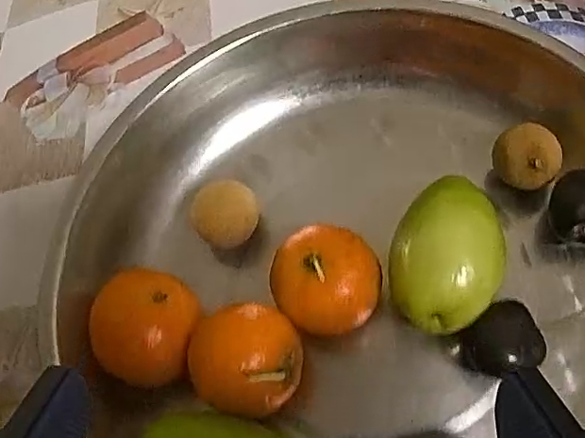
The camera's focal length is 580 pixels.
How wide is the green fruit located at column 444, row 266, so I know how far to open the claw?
Approximately 4 cm.
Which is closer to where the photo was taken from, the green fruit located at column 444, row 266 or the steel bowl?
The green fruit.
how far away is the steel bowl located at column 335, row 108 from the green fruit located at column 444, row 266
Approximately 10 cm.
